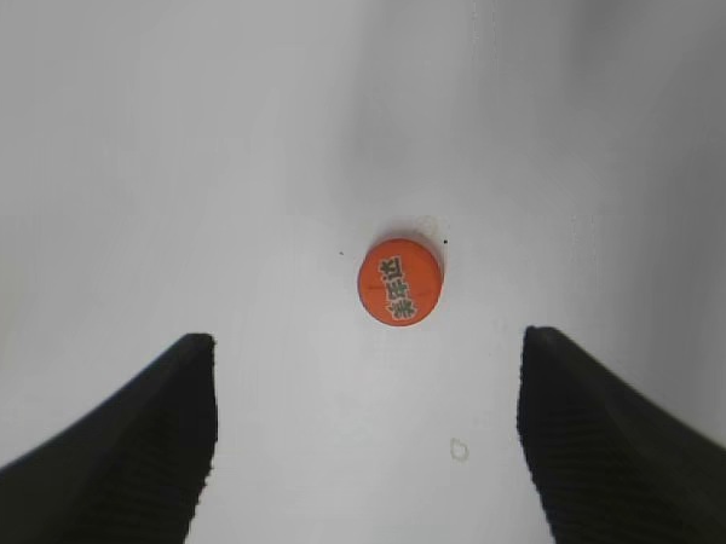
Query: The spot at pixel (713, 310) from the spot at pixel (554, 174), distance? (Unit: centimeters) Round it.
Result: Roughly 7 centimetres.
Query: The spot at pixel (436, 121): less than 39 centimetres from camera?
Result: Yes.
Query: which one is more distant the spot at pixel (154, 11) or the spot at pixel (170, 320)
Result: The spot at pixel (170, 320).
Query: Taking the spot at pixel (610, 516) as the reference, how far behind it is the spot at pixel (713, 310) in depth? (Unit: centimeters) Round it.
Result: Roughly 11 centimetres.
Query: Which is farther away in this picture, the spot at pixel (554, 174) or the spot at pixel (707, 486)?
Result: The spot at pixel (554, 174).
